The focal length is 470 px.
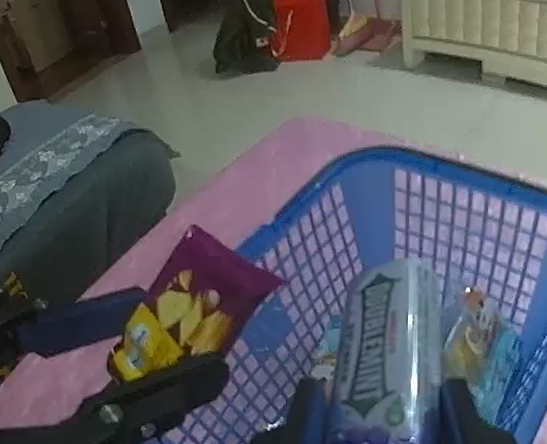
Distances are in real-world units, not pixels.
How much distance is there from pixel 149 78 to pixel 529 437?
246.2 centimetres

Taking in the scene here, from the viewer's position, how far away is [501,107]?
4.485 ft

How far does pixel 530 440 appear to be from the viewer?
140 mm

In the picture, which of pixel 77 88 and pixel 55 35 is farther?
pixel 55 35

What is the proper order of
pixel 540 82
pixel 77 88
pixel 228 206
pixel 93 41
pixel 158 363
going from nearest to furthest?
pixel 158 363 → pixel 228 206 → pixel 540 82 → pixel 77 88 → pixel 93 41

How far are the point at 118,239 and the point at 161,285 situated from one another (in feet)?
2.012

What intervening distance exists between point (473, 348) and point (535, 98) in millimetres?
1435

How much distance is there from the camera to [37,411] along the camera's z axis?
0.364 metres

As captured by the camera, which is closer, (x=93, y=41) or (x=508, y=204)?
(x=508, y=204)

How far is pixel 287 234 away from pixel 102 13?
3.072 meters

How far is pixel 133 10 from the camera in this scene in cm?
266.6

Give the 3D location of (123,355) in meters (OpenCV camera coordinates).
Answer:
(-0.064, 0.053, 0.180)

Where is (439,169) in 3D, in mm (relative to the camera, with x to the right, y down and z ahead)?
(104, -35, 279)

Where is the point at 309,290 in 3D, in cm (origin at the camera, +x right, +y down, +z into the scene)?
(2.4, 4.6, 30.9)

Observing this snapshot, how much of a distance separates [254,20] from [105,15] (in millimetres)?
1507

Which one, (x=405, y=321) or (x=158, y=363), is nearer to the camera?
(x=405, y=321)

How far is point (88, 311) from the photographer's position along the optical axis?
169mm

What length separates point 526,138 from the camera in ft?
3.987

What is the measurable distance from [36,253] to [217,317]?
1.945 feet

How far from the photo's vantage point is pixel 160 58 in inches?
99.29

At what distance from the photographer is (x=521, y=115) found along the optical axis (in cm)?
130.5

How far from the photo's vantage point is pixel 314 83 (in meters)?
1.765

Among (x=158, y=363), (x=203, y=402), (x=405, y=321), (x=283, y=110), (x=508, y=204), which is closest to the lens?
(x=405, y=321)
